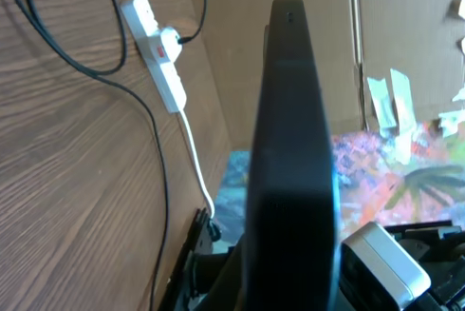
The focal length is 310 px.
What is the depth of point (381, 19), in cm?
84.3
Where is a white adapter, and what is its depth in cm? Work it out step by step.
Location: (160, 48)
Opposite edges: (144, 60), (179, 43)
Apparent span = √((179 - 144)² + (60 - 43)²) = 39 px
Actual span ≈ 6.5 cm
Depth = focal length · actual span / apparent span = 310 · 6.5 / 39 = 51.7 cm
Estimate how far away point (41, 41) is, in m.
0.316
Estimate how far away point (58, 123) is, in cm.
32.2
